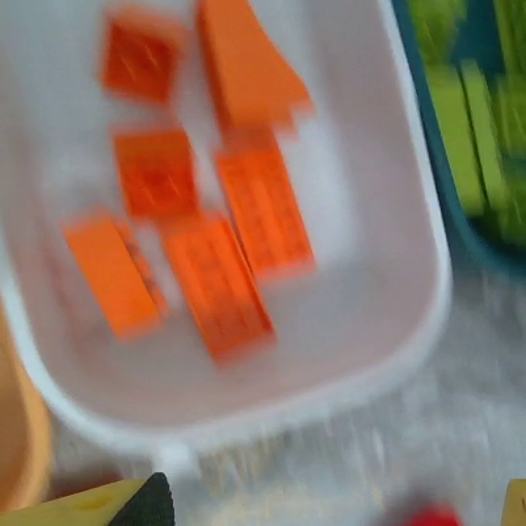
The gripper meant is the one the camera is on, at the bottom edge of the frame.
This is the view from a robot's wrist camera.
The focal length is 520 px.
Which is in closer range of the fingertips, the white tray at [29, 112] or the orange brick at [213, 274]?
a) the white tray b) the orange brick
b) the orange brick
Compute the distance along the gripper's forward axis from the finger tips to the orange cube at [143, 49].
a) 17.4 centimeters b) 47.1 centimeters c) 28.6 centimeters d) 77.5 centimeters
a) 17.4 centimeters
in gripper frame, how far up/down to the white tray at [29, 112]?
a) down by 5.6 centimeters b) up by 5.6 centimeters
b) up by 5.6 centimeters
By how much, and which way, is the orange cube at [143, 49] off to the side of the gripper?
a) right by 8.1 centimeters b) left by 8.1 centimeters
b) left by 8.1 centimeters
